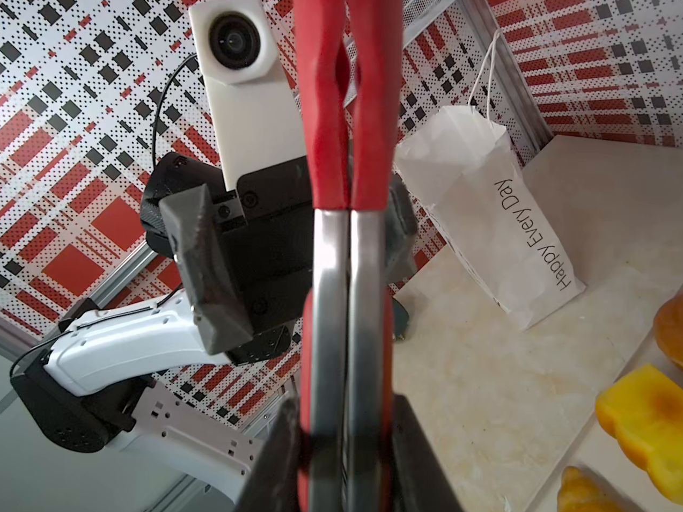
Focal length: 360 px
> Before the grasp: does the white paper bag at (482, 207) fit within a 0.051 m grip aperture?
No
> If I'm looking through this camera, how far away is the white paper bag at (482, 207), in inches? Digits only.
18.0
